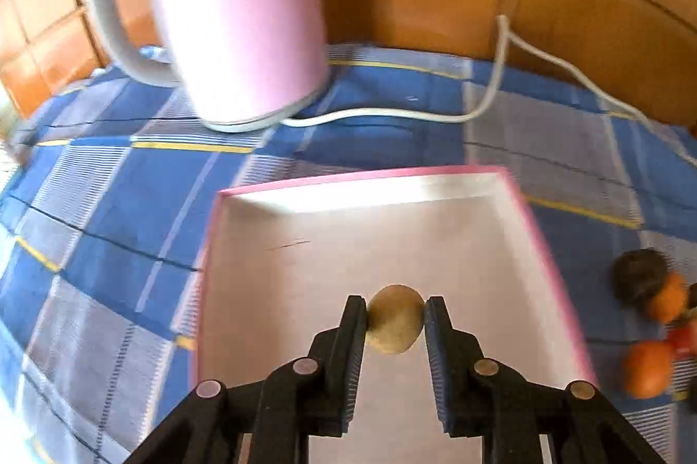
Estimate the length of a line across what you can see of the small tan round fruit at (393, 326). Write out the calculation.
True span: about 2.7 cm
Endpoints: (391, 354), (398, 284)
Span in pixels = sqrt((398 - 391)^2 + (354 - 284)^2) = 70 px
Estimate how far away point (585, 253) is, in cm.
20.5
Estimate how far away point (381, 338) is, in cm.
11.2
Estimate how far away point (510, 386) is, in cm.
6.6
